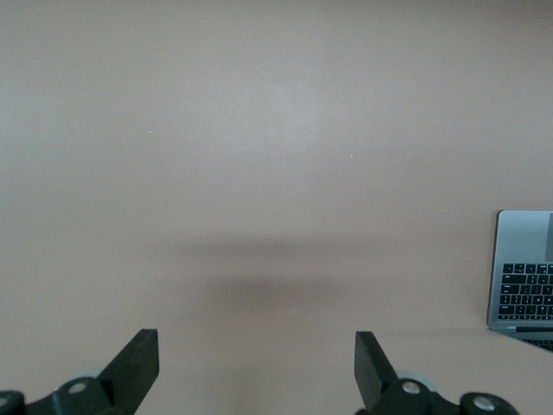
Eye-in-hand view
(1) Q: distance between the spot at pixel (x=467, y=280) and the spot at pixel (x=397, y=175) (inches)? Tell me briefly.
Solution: Estimated: 8.7 inches.
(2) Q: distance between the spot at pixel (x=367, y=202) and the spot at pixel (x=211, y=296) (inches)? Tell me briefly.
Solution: Estimated: 12.1 inches.
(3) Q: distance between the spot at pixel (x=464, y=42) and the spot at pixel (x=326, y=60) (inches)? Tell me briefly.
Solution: Estimated: 8.7 inches.
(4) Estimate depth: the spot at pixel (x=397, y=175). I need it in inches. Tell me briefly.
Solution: The depth is 21.6 inches.
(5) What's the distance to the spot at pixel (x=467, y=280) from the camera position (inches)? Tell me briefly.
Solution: It's roughly 22.5 inches from the lens.
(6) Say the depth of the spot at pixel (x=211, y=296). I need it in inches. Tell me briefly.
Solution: Roughly 22.5 inches.
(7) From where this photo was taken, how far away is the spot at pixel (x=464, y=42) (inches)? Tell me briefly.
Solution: Its depth is about 20.6 inches.
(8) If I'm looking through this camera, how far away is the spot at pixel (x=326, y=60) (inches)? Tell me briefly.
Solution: About 20.7 inches.
